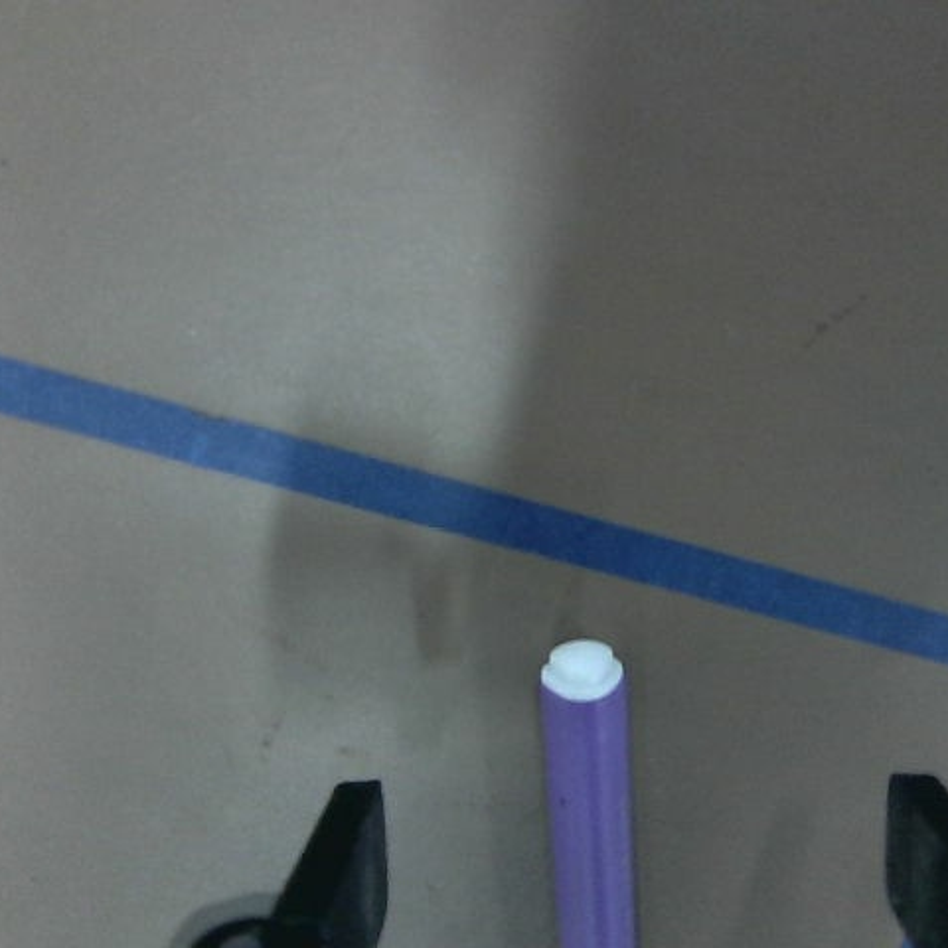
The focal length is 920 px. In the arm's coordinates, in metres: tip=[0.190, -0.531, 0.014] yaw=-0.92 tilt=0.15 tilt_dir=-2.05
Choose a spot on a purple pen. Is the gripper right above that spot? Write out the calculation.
Purple pen: pixel (583, 676)
Where the gripper would land: (621, 762)
Error right in the picture ≈ -0.007 m
Error up in the picture ≈ 0.018 m
Picture right, in the arm's axes = (cos(yaw), sin(yaw)) = (cos(-0.92), sin(-0.92)) = (0.606, -0.796)
Picture up, in the arm's axes = (-sin(yaw), cos(yaw)) = (0.796, 0.606)
Move = error right × picture right + error up × picture up = -0.007 × (0.606, -0.796) + 0.018 × (0.796, 0.606) = (0.010, 0.016) m
New position = tip + move = (0.190, -0.531) + (0.010, 0.016) = (0.200, -0.515) m
Distance to move = √(0.010² + 0.016²) = 0.019 m
Lined up (within 0.02 m)? 0.019 < 0.02, so yes
